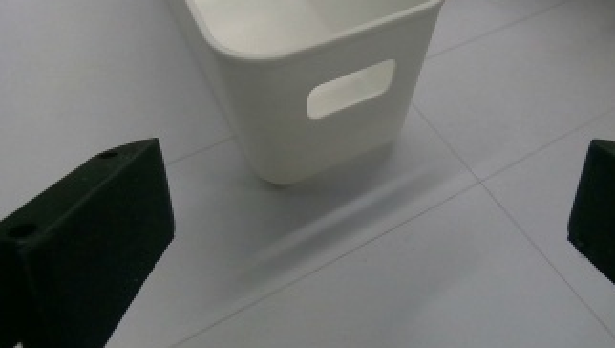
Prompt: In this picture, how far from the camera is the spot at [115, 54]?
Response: 11.2 in

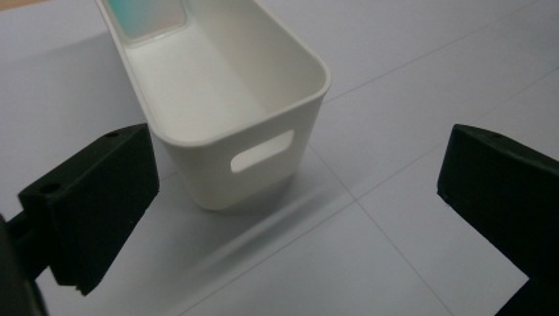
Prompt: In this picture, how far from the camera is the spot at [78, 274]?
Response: 2.4 in

